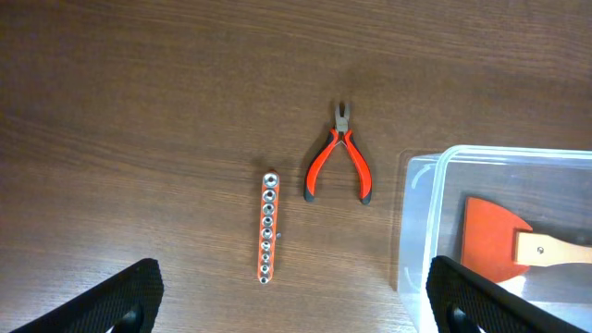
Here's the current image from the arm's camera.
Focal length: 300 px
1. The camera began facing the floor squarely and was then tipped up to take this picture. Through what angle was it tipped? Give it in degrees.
Roughly 2 degrees
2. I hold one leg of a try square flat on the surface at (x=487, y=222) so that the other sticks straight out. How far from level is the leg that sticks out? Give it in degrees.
Roughly 78 degrees
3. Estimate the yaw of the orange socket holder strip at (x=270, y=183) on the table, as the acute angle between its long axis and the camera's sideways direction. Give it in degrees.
Roughly 86 degrees
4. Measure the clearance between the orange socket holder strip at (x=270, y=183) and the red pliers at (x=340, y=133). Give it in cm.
Roughly 2.7 cm
